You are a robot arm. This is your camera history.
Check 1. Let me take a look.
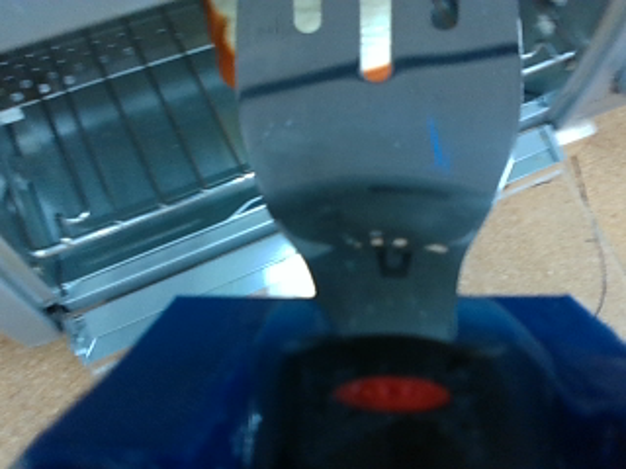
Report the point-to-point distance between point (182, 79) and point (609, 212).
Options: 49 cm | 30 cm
30 cm
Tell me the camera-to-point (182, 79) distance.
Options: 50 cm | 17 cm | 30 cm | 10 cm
30 cm
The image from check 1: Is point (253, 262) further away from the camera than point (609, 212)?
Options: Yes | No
No
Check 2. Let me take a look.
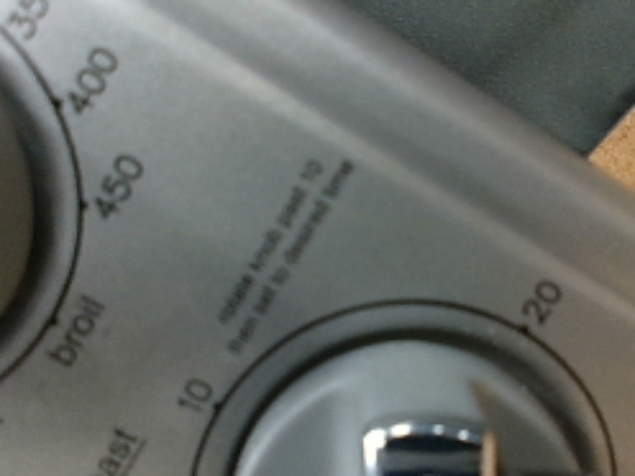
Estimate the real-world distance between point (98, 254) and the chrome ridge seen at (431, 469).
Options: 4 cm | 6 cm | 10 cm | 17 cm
4 cm
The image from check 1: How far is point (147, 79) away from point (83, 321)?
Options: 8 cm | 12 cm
12 cm
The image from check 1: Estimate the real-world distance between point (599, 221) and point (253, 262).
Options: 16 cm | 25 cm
25 cm
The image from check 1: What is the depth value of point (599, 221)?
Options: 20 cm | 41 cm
41 cm
